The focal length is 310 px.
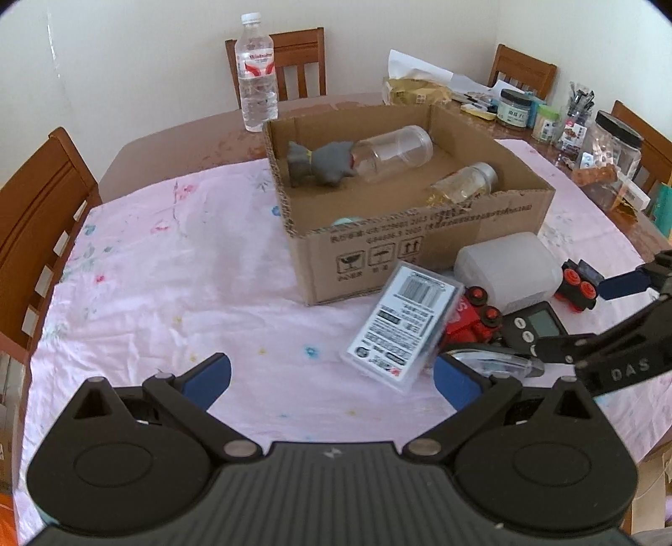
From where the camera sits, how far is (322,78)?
42.07 inches

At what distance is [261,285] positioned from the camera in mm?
266

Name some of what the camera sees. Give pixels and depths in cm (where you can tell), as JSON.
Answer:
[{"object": "cardboard box", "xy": [424, 248], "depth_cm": 23.8}, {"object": "water bottle", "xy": [256, 74]}, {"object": "black toy engine", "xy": [578, 286], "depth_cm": 22.4}, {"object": "black timer", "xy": [536, 326], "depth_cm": 22.2}, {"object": "red toy train", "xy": [473, 317], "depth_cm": 20.9}, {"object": "white plastic tub", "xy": [508, 267], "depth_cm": 22.4}]

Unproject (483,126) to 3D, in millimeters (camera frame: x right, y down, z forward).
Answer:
(307, -316, 525)

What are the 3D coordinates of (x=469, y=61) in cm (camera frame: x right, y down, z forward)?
(69.6, -111.0, 117.8)

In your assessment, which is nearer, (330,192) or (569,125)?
(330,192)

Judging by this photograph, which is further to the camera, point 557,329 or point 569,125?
point 569,125

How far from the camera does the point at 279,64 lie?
992 mm

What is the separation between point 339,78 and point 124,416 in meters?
1.421

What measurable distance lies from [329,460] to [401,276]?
18.5 cm

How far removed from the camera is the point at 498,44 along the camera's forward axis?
1.086 m

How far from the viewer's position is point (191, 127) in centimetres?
55.5

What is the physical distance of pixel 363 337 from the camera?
0.711 feet

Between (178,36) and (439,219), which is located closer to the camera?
(439,219)

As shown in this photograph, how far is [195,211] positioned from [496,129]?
0.569 metres

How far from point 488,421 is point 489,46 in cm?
179.6

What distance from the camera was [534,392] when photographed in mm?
79

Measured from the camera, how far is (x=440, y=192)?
0.857ft
